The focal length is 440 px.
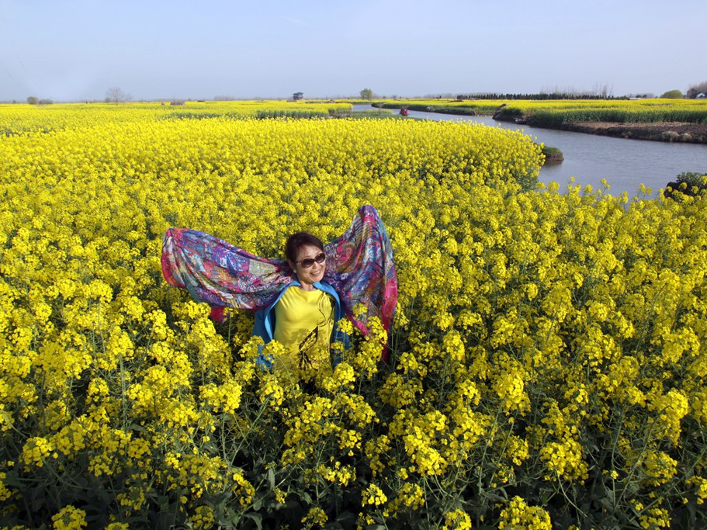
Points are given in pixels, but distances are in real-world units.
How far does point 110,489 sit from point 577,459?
261 cm

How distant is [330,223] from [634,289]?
403cm

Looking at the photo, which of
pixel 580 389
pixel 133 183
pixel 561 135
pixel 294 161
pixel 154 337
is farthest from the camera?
pixel 561 135

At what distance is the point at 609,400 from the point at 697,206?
265 inches

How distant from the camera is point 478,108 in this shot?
64488 mm

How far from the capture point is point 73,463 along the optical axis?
2.69 m

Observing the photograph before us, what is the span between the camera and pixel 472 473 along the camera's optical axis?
9.33 ft

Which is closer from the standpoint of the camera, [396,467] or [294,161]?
[396,467]

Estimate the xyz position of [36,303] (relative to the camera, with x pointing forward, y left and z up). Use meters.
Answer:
(3.61, 2.64, -0.32)

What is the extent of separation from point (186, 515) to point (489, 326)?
3.14 m

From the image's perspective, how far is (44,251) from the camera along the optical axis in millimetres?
5128

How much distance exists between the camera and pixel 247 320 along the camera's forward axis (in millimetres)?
4375

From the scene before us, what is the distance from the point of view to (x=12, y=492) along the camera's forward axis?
255 cm

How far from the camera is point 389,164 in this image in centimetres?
1305

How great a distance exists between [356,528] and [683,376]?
2.77m

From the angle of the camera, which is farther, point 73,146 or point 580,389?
point 73,146

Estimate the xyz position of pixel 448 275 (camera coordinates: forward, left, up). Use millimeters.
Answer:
(4446, -941, -108)

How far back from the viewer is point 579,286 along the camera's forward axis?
183 inches

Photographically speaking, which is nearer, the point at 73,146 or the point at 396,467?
the point at 396,467

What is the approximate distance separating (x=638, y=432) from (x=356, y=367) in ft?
6.38

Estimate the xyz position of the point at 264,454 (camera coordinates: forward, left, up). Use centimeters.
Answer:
(295, 60, -127)

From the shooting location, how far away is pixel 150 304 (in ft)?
14.3

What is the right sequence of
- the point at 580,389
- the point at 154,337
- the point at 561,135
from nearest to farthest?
the point at 580,389 < the point at 154,337 < the point at 561,135
